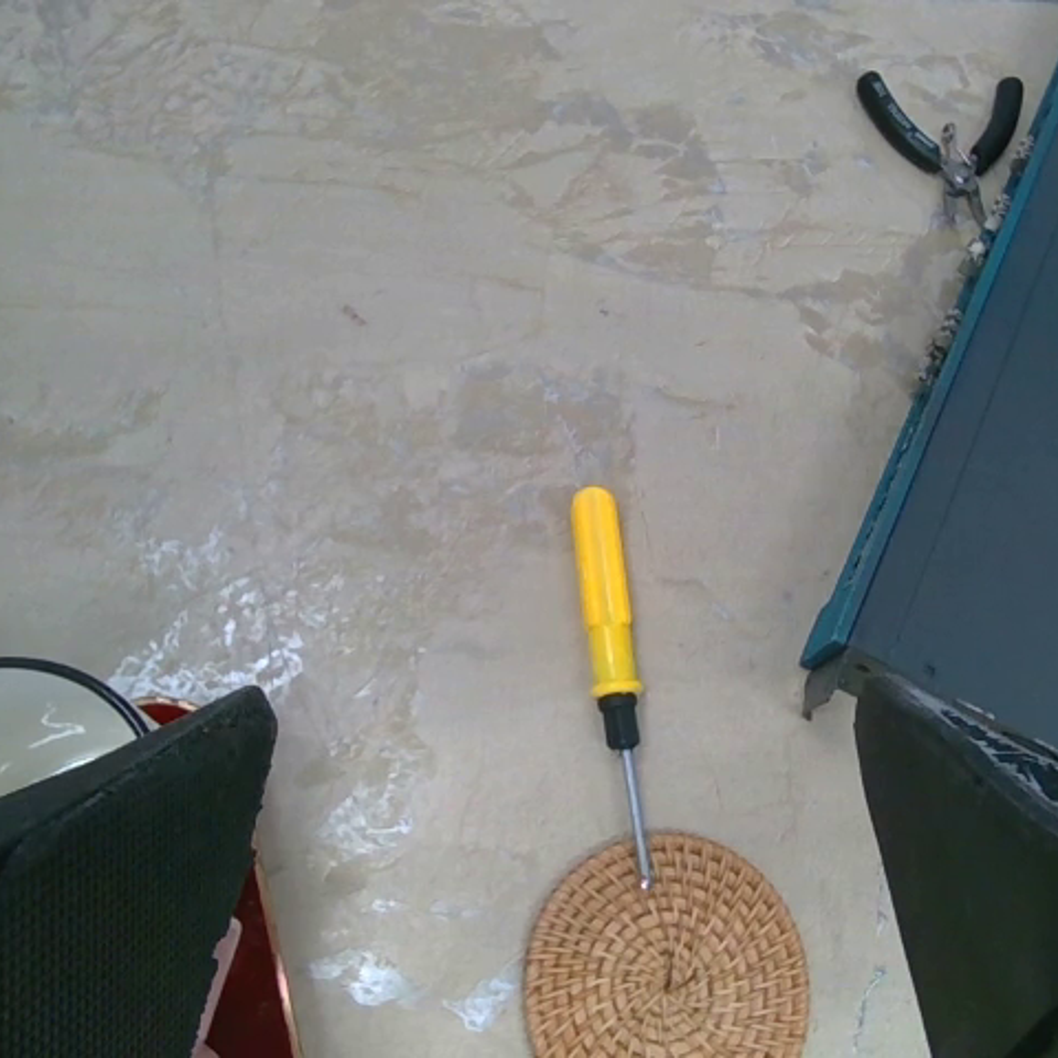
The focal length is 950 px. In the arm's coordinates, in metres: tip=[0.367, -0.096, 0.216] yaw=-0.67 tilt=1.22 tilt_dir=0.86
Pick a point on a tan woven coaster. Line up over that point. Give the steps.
Tan woven coaster: at (666, 968)
Going straight down, the gripper lands at: (529, 821)
Offset right in the image ~ 0.048 m
Offset up in the image ~ -0.048 m
Image right, in the arm's axes = (cos(yaw), sin(yaw)) = (cos(-0.67), sin(-0.67)) = (0.784, -0.621)
Image up, in the arm's axes = (-sin(yaw), cos(yaw)) = (0.621, 0.784)
Move = offset right * image right + offset up * image up = 0.048 * (0.784, -0.621) + (-0.048) * (0.621, 0.784) = (0.008, -0.067) m
New position = tip + move = (0.367, -0.096) + (0.008, -0.067) = (0.375, -0.163) m
Distance to move = sqrt(0.008**2 + (-0.067)**2) = 0.067 m
Lined up before moving (within 0.02 m)? 0.067 >= 0.02, so no
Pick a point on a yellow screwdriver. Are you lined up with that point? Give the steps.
Yellow screwdriver: at (596, 512)
Going straight down, the gripper lands at: (529, 821)
Offset right in the image ~ 0.021 m
Offset up in the image ~ 0.111 m
Image right, in the arm's axes = (cos(yaw), sin(yaw)) = (cos(-0.67), sin(-0.67)) = (0.784, -0.621)
Image up, in the arm's axes = (-sin(yaw), cos(yaw)) = (0.621, 0.784)
Move = offset right * image right + offset up * image up = 0.021 * (0.784, -0.621) + 0.111 * (0.621, 0.784) = (0.085, 0.074) m
New position = tip + move = (0.367, -0.096) + (0.085, 0.074) = (0.452, -0.022) m
Distance to move = sqrt(0.085**2 + 0.074**2) = 0.113 m
Lined up (within 0.02 m)? 0.113 >= 0.02, so no
